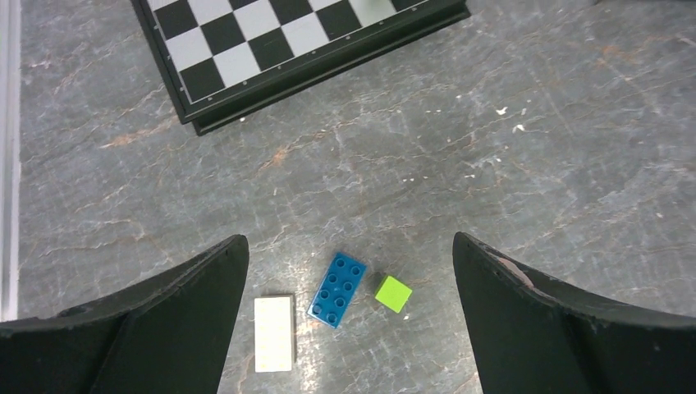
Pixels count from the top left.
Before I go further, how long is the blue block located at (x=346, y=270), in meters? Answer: 0.062 m
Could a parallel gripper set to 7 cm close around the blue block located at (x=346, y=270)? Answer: Yep
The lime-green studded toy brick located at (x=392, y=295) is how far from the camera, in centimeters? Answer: 31.3 cm
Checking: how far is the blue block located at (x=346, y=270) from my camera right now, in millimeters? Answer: 331 mm
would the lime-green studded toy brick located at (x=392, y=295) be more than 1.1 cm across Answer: Yep
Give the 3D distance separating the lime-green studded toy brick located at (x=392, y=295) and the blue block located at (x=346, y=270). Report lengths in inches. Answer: 1.9 in
